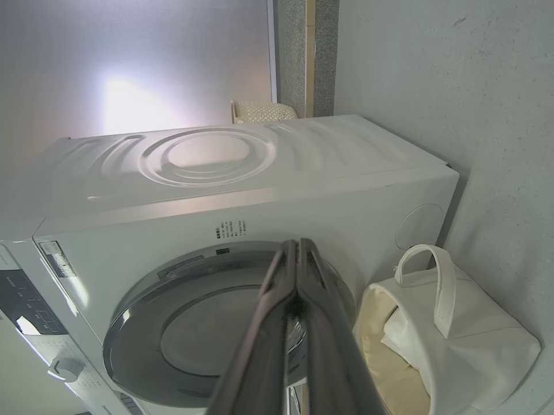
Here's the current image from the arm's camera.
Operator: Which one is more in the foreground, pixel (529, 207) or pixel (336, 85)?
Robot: pixel (529, 207)
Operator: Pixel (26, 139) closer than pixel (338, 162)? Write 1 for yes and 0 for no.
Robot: 0
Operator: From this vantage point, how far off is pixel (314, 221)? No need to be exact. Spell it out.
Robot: four hundred fifty millimetres
